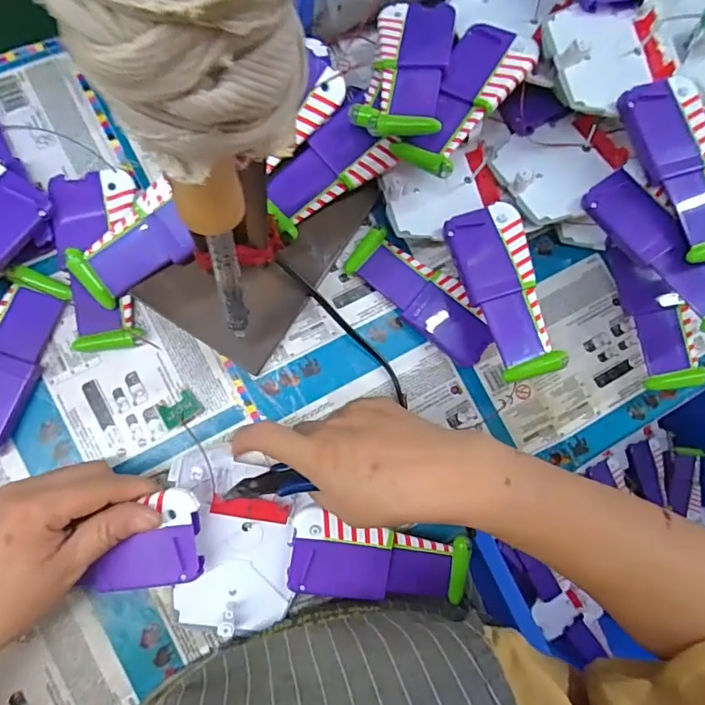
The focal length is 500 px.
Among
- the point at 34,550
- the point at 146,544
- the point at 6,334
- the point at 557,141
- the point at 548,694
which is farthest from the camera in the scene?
the point at 557,141

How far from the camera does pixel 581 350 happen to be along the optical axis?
375 millimetres

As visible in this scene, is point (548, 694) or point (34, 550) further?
point (34, 550)

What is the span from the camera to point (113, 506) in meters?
0.282

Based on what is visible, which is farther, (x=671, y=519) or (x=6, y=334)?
(x=6, y=334)

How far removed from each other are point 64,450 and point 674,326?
0.424 metres

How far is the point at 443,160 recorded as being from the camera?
314 millimetres

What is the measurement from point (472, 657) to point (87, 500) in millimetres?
215

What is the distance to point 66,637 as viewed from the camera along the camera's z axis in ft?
1.016

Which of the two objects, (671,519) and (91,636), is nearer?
(671,519)

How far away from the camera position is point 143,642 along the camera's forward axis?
317mm

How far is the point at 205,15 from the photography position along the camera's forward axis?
0.093 meters

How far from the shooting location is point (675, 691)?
0.249m

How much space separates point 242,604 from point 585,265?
34.3 centimetres

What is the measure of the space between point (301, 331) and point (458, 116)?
0.584 feet

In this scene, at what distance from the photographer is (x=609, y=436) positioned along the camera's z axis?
36.6 cm

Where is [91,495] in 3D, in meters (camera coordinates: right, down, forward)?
(-0.145, 0.080, 0.277)

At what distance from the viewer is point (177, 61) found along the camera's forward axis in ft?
0.330

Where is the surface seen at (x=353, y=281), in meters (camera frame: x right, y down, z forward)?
(0.001, -0.052, 0.366)

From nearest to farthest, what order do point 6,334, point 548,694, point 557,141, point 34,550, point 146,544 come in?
point 548,694 < point 34,550 < point 146,544 < point 6,334 < point 557,141

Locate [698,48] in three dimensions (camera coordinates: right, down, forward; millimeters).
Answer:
(246, -217, 355)

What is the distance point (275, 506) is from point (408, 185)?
24.0 centimetres

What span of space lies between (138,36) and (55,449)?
302 millimetres
